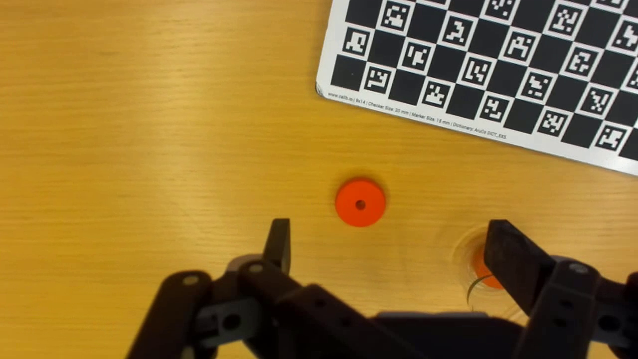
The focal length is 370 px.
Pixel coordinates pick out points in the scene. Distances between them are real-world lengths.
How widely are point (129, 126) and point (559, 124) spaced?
303 millimetres

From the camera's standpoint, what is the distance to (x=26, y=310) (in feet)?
1.085

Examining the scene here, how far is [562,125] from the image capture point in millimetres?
243

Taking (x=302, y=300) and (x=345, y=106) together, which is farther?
(x=345, y=106)

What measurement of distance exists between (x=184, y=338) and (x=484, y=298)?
0.268m

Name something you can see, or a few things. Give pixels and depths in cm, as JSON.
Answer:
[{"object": "loose orange circle", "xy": [360, 204], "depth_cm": 27.1}]

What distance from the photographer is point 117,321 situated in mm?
327

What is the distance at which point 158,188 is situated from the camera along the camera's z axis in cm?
28.6

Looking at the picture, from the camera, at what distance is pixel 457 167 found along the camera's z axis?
0.264m

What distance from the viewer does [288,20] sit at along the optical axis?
0.244 m

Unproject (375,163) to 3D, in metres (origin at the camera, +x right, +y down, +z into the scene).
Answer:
(0.040, -0.014, 0.267)

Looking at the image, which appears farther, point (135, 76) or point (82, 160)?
point (82, 160)

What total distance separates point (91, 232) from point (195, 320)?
0.262 metres

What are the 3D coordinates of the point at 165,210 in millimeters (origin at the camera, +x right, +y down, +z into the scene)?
(-123, 23, 291)

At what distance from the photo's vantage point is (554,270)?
0.371 feet

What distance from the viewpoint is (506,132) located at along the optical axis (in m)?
0.248

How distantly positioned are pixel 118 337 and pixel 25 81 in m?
0.228
